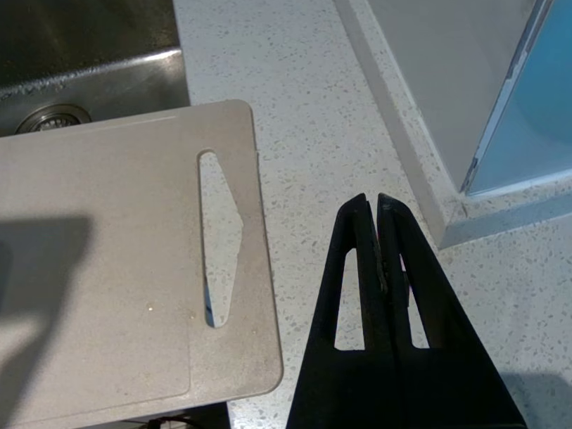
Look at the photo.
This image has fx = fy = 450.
How far does the camera sit from point 288,8, in cm? -> approx. 53.2 centimeters
Along the viewing direction, how far away is point 191,293, in cm? -> approx. 35.6 centimeters
Which of these two is further from the camera: point 141,79, point 139,270? -> point 141,79
